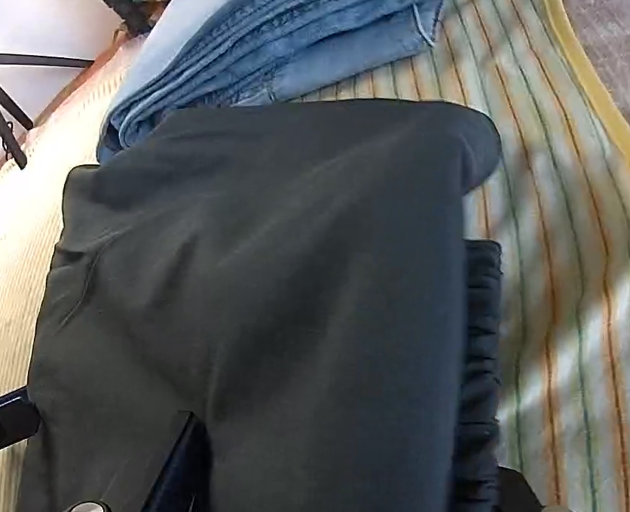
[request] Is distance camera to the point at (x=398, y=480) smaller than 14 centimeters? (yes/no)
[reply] Yes
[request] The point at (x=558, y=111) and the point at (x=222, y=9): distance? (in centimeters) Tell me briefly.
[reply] The distance separating the point at (x=558, y=111) and the point at (x=222, y=9) is roughly 16.3 centimeters.
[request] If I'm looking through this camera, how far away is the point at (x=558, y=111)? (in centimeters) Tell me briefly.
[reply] The distance between the lens and the point at (x=558, y=111) is 14.4 centimeters.
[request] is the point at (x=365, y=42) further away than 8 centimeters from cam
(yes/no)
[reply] Yes
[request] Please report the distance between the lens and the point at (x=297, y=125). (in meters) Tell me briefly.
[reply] The distance from the camera to the point at (x=297, y=125) is 0.172 meters.
